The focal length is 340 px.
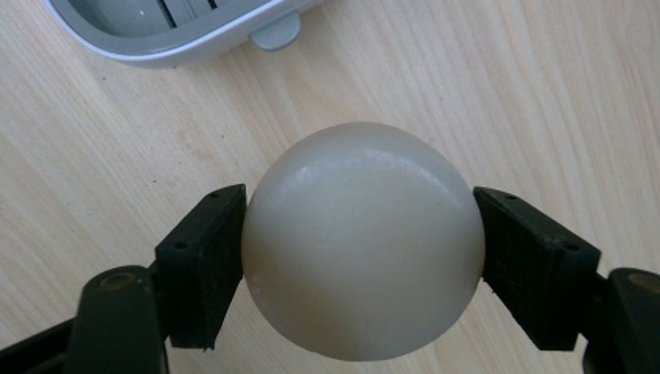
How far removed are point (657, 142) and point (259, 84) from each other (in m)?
0.24

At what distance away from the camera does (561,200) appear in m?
0.21

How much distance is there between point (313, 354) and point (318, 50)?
18.2cm

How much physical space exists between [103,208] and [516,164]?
0.23 meters

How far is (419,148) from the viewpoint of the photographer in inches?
3.03

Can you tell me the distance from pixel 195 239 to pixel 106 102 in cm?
13.8

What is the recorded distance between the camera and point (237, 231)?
0.09m

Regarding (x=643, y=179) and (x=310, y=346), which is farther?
(x=643, y=179)

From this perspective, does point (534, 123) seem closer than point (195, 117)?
No

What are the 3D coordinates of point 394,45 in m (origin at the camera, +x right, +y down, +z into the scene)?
(0.034, -0.073, 0.175)

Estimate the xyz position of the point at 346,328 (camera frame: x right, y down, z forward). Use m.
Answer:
(0.004, 0.034, 0.082)

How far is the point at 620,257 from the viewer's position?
0.23m

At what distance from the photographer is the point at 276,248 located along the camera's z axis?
79mm

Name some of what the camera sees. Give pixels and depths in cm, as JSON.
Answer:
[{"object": "smooth off-white ball", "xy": [361, 251], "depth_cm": 7.7}]

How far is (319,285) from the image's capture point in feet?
0.26

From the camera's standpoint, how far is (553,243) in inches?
2.63

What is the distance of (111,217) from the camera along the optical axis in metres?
0.18

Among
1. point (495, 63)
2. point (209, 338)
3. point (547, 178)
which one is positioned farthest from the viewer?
point (547, 178)
